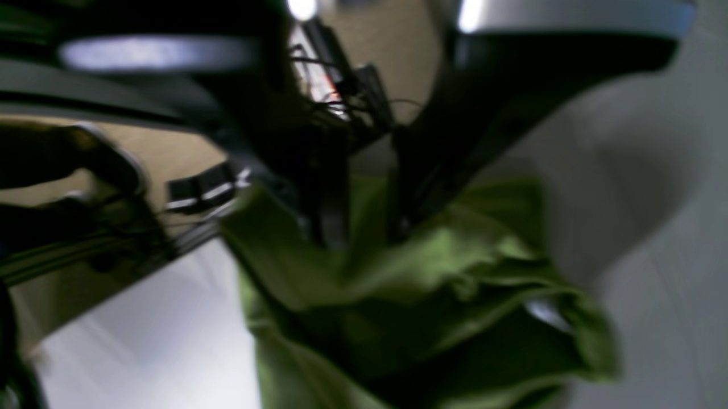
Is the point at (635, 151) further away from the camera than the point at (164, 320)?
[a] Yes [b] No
[b] No
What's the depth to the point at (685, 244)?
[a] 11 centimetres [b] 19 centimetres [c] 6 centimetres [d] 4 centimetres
[b] 19 centimetres
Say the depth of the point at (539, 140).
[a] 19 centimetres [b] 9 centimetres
[a] 19 centimetres
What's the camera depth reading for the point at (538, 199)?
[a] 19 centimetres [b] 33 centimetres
[a] 19 centimetres
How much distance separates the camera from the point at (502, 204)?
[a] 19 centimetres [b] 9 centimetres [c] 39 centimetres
[a] 19 centimetres
